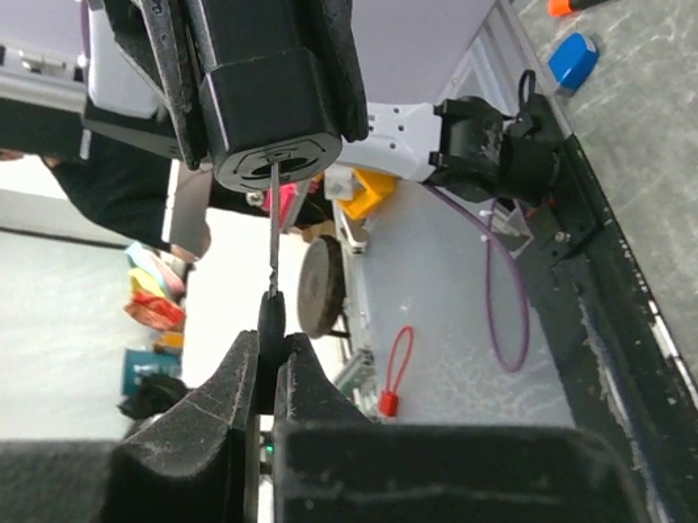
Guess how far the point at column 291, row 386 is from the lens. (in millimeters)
99mm

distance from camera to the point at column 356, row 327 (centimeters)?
106.1cm

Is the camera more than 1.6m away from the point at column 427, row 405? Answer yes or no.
no

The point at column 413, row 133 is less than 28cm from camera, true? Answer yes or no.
no

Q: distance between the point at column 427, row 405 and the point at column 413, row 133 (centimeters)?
39.7cm

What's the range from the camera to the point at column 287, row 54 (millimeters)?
106mm

